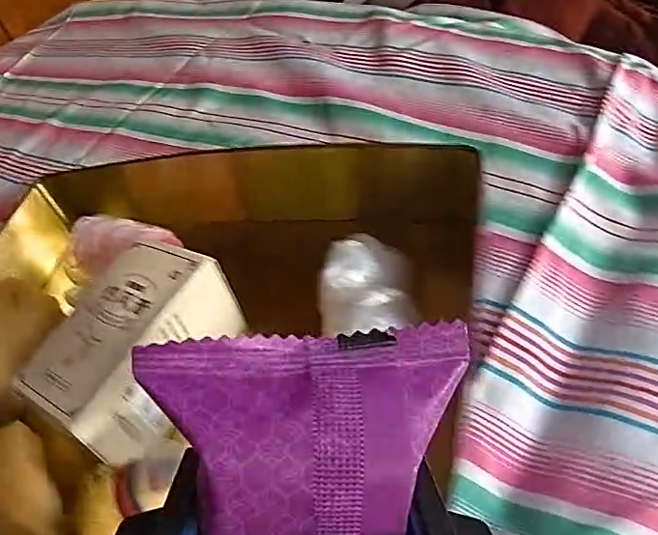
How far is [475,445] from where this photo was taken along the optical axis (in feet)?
0.734

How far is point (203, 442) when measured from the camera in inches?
3.71

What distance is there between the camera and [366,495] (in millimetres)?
97

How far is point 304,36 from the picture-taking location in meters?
0.469

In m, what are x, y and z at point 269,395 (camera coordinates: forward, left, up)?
(0.094, 0.010, -0.021)

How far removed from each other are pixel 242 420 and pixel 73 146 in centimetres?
43.8

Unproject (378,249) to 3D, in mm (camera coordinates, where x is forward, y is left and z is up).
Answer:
(251, -21, 8)

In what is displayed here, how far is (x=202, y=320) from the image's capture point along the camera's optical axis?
0.260m

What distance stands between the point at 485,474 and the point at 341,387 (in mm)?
150

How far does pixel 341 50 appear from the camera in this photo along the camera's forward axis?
438 millimetres

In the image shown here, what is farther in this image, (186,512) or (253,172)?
(253,172)

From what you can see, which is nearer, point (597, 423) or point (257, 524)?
point (257, 524)

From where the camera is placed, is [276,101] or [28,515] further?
[276,101]

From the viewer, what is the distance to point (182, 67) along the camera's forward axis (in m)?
0.500

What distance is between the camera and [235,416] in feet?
0.309

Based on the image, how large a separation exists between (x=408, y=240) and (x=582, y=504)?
0.151m

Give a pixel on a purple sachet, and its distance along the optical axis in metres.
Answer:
(304, 456), 0.095 metres

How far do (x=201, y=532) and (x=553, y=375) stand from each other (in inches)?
7.40
